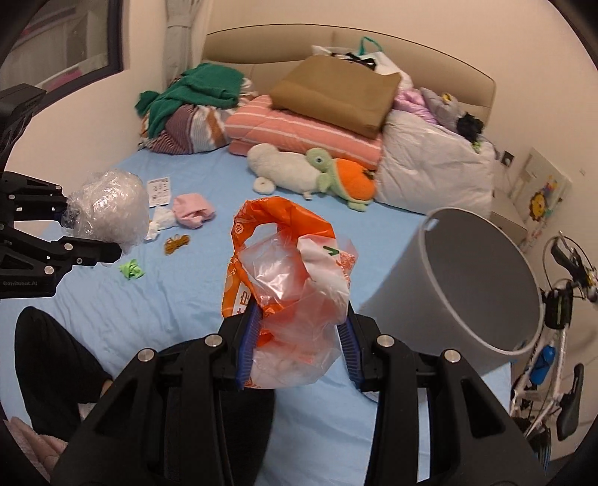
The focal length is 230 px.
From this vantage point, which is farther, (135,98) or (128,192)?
(135,98)

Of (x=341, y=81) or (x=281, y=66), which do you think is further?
(x=281, y=66)

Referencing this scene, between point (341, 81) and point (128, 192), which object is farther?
point (341, 81)

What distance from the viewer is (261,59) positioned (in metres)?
0.99

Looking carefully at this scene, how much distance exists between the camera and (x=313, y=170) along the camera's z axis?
0.70 meters

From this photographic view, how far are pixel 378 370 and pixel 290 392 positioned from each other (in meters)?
0.35

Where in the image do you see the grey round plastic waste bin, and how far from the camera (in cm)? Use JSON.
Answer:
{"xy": [482, 295], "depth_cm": 29.5}

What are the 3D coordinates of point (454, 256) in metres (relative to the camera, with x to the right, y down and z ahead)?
(0.259, 0.026, 0.320)

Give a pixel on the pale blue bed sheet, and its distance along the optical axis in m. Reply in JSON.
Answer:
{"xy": [179, 318], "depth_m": 0.405}

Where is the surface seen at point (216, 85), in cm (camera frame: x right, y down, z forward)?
(-38.4, -72.5, 84.8)

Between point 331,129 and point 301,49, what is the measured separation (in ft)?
2.15

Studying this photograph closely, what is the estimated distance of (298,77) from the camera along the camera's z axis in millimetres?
707

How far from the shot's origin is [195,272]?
1.605 feet

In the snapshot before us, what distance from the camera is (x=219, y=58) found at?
3.361 ft

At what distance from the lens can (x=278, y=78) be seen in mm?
1021

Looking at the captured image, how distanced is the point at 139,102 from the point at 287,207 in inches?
53.10

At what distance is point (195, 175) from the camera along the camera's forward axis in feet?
2.56

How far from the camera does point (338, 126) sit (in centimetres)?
70.8

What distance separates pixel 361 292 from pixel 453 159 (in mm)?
513
